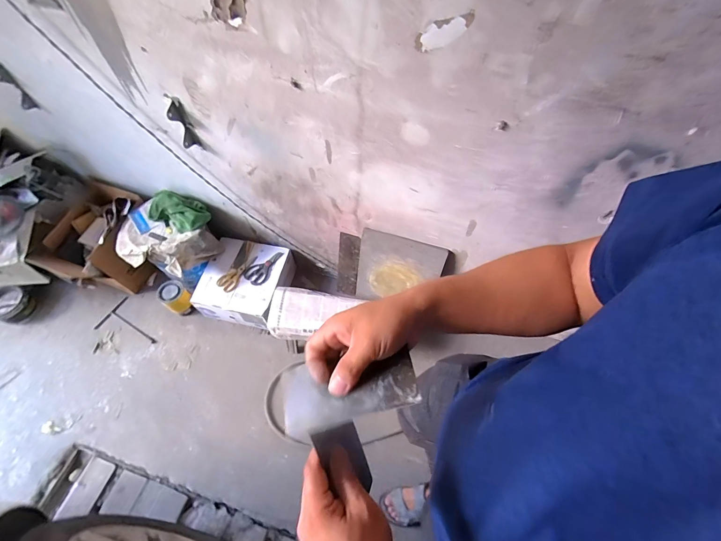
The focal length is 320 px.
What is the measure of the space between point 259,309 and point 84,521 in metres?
0.746

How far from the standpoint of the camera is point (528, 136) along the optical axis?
71.4 centimetres

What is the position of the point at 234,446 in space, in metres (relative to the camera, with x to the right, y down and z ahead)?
(-0.463, 0.648, 1.194)

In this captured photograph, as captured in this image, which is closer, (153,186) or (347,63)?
(347,63)

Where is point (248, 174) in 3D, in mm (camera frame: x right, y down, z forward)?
(-387, -333, 1122)

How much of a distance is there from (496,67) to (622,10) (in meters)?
0.186

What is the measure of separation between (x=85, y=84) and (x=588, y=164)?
1381 millimetres

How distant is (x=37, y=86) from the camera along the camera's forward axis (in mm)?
1106

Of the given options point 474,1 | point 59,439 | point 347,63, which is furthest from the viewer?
point 59,439

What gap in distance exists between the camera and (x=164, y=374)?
1.339 metres

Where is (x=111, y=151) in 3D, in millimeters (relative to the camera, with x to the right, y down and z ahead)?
(-997, -476, 1296)

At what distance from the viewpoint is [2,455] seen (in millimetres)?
1200

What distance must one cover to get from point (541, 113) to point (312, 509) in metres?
0.775

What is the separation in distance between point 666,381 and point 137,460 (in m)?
1.548

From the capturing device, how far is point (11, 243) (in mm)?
1311

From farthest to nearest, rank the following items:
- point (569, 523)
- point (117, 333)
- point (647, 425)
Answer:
point (117, 333) > point (569, 523) > point (647, 425)

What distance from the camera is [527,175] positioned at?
0.792 meters

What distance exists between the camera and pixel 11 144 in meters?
1.462

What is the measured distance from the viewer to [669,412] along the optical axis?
177mm

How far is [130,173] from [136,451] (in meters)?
1.115

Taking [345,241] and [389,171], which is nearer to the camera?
[389,171]

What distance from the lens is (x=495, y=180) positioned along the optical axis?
83.1 centimetres

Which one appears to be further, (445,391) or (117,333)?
(117,333)
